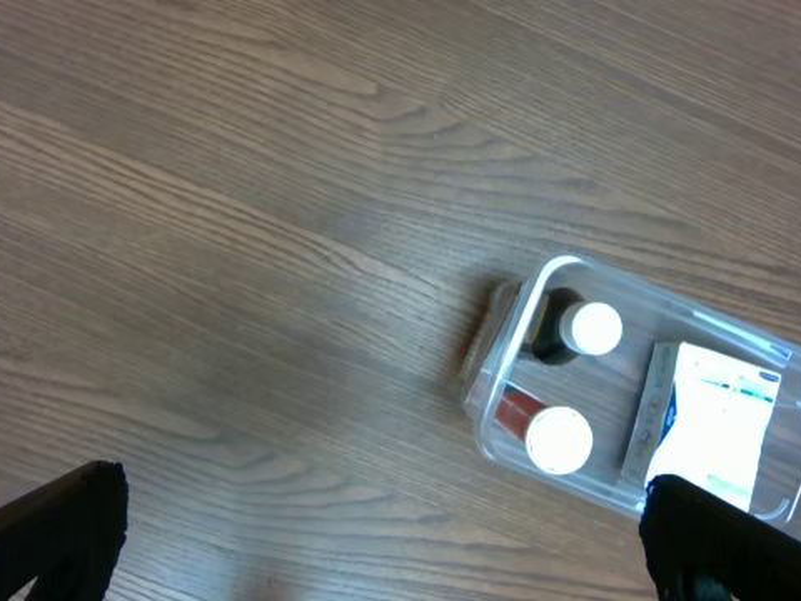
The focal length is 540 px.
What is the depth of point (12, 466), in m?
0.381
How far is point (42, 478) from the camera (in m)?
0.383
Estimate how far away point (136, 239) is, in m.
0.390
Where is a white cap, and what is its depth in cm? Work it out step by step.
Pixel: (559, 431)
Endpoints: (559, 408), (559, 474)
Apparent size = 474 - 408 = 66 px
Actual size ≈ 3.4 cm
Depth = focal length · actual size / apparent size = 540 · 3.4 / 66 = 27.8 cm
